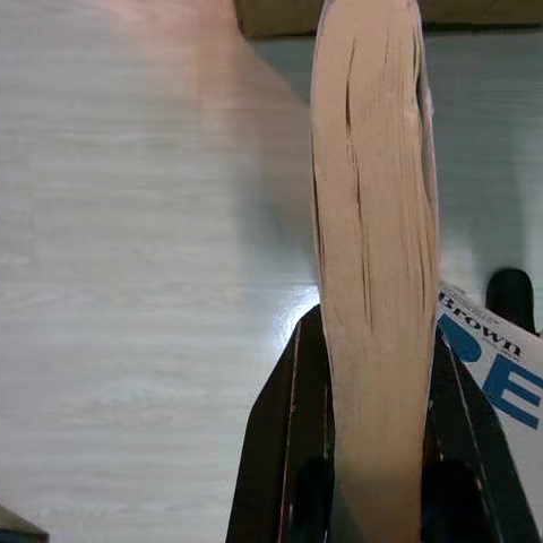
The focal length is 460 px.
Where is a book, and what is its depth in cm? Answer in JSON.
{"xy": [373, 155], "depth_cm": 6.7}
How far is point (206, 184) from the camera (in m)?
0.616
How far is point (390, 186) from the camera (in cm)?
6.7
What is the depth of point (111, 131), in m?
0.608
